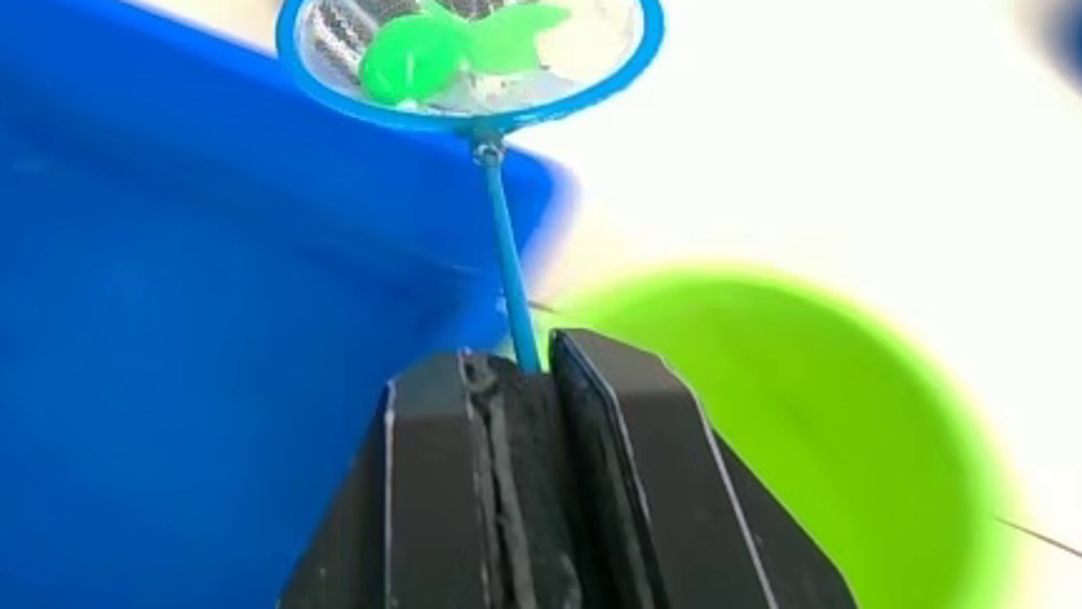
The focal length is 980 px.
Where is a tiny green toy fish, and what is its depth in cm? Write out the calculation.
Position in the image: (417, 53)
Opposite edges: (358, 68), (562, 9)
Apparent size = sqrt((562 - 358)^2 + (68 - 9)^2) = 212 px
Real size: about 4.1 cm
Depth = focal length * real size / apparent size = 980 * 4.1 / 212 = 19.0 cm
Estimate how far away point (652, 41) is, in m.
0.184
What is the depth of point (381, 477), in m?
0.068
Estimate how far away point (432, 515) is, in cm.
6.4
